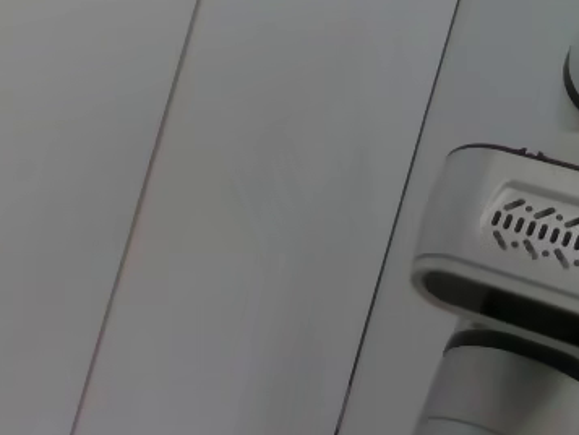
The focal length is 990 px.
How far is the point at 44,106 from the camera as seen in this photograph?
56.6 cm

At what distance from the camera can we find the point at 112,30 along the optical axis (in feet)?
1.975

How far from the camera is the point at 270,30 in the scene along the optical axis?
0.748m

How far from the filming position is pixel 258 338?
2.721 feet

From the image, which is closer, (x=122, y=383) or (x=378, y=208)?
(x=122, y=383)

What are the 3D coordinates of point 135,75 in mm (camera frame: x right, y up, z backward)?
(-99, 91, -629)

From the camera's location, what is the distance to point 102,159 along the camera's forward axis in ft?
2.030

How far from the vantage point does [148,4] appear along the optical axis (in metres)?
0.624

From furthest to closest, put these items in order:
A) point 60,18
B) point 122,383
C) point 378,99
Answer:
point 378,99 → point 122,383 → point 60,18

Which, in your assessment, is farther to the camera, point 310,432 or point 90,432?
point 310,432

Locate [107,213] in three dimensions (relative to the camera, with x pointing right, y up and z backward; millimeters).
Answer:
(-118, 3, -634)

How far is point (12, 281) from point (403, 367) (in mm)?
490

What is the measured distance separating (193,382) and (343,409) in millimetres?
265

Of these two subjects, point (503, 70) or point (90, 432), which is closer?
point (90, 432)

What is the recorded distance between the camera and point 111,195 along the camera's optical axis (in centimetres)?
63.4

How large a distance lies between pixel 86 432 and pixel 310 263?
28.6cm

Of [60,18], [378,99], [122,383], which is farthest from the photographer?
[378,99]

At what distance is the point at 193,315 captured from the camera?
74.3cm

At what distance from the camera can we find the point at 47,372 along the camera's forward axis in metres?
0.618

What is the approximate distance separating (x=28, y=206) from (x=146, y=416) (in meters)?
0.217

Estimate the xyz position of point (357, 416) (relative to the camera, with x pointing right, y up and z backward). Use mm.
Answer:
(67, -196, -978)

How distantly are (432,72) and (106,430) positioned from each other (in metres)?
0.508

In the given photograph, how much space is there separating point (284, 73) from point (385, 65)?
16.5cm
